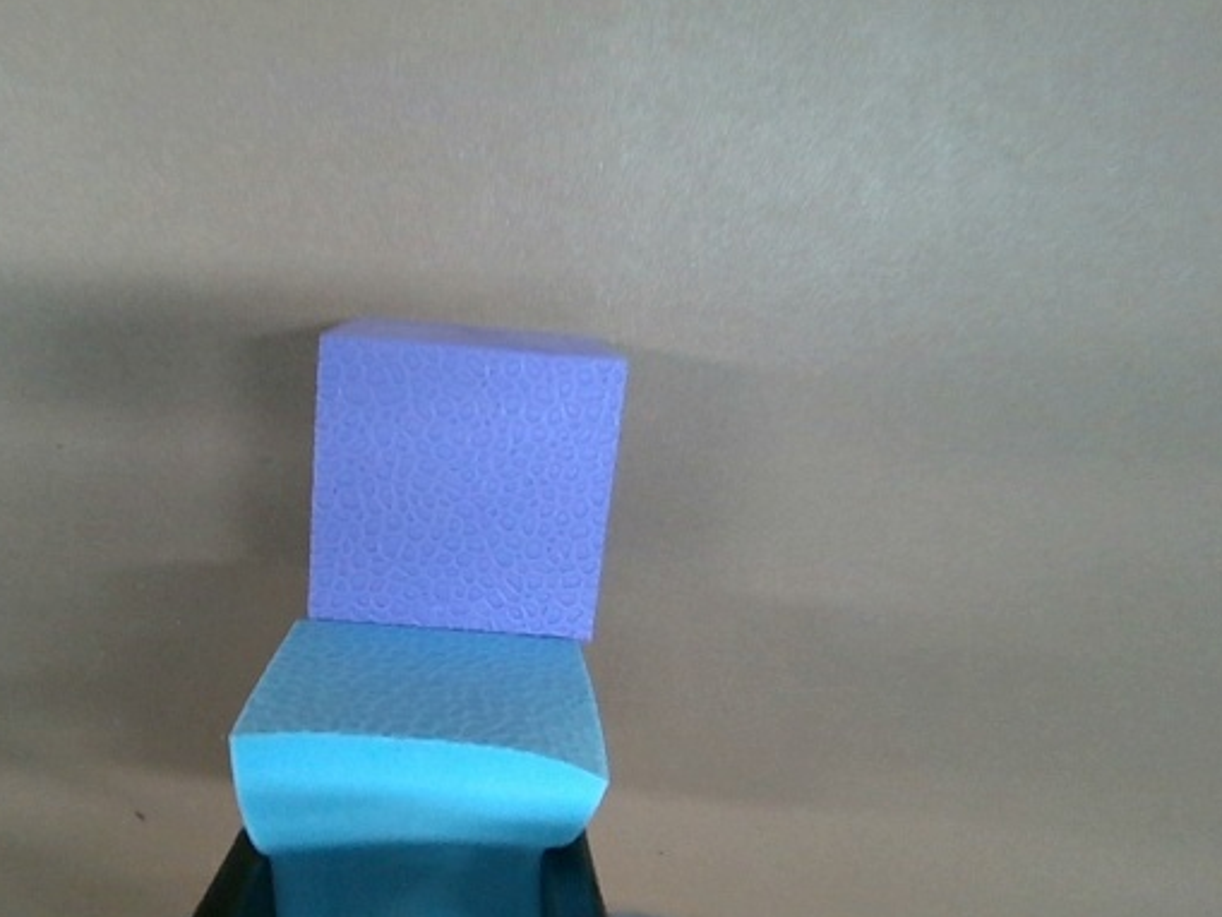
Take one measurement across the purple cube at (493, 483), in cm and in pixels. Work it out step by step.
Actual span ≈ 5.8 cm
Endpoints: (313, 468), (609, 494)
Span in the image = √((609 - 313)² + (494 - 468)²) = 297 px
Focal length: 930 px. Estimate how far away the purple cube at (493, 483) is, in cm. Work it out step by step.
Distance from the camera = focal length · actual span / span in the image = 930 · 5.8 / 297 = 18.2 cm
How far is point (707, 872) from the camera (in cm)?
27.5
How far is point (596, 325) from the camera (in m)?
0.227
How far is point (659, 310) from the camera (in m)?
0.226
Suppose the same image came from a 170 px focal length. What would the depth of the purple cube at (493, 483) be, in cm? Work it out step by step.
Distance from the camera = focal length · actual span / span in the image = 170 · 5.8 / 297 = 3.3 cm
